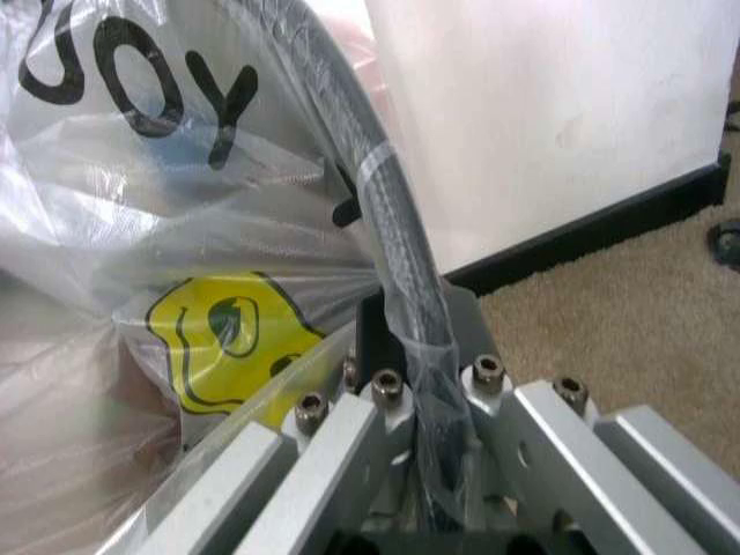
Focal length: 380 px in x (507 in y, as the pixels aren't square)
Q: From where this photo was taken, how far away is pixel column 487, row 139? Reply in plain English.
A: It's about 43.9 cm away.
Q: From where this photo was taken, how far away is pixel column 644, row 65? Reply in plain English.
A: It's about 39.8 cm away.
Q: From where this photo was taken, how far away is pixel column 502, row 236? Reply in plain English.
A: It's about 50.9 cm away.
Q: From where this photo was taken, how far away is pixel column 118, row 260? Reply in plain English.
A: It's about 13.8 cm away.
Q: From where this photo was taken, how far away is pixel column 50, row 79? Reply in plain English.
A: It's about 12.6 cm away.
